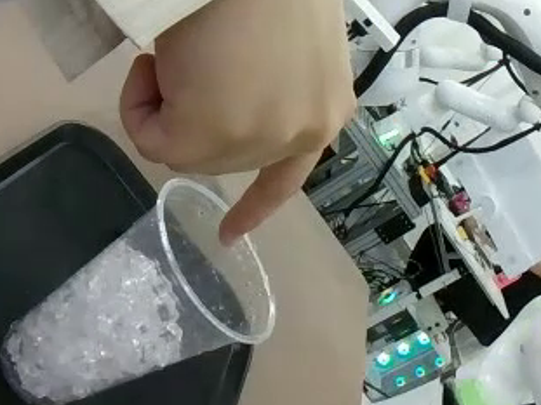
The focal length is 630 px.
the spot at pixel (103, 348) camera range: 30.8 cm.
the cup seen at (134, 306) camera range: 29.4 cm.
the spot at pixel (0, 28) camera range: 51.7 cm.
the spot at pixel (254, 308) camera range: 33.5 cm.
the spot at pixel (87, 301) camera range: 30.8 cm.
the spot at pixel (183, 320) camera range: 29.0 cm.
